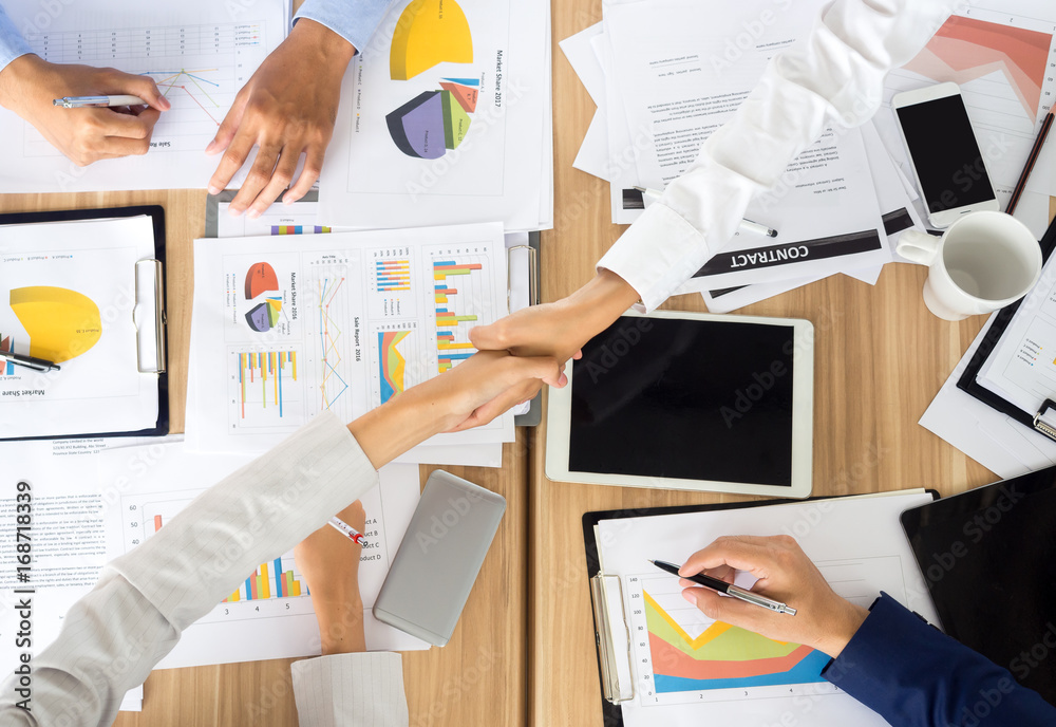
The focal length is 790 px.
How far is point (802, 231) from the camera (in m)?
0.734
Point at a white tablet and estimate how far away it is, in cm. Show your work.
Location: (687, 406)
Endpoints: (548, 416), (812, 397)
Span in the image = √((812 - 548)² + (416 - 397)²) = 265 px
True span ≈ 23.8 cm
Depth = focal length × true span / span in the image = 790 × 23.8 / 265 = 71.0 cm
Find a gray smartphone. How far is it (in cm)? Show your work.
Location: (439, 558)
Endpoints: (408, 632), (471, 482)
Span in the image = √((471 - 408)² + (632 - 482)²) = 163 px
True span ≈ 14.4 cm
Depth = focal length × true span / span in the image = 790 × 14.4 / 163 = 69.8 cm
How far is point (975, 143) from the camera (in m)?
0.739
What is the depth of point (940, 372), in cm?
72.9
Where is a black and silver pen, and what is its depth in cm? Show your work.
Location: (728, 589)
Endpoints: (649, 561), (794, 613)
Span in the image = √((794 - 649)² + (613 - 561)²) = 154 px
True span ≈ 13.0 cm
Depth = focal length × true span / span in the image = 790 × 13.0 / 154 = 66.7 cm
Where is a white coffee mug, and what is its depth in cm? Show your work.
Location: (975, 264)
Endpoints: (899, 254), (1040, 256)
Span in the image = √((1040 - 899)² + (256 - 254)²) = 141 px
True span ≈ 12.4 cm
Depth = focal length × true span / span in the image = 790 × 12.4 / 141 = 69.5 cm
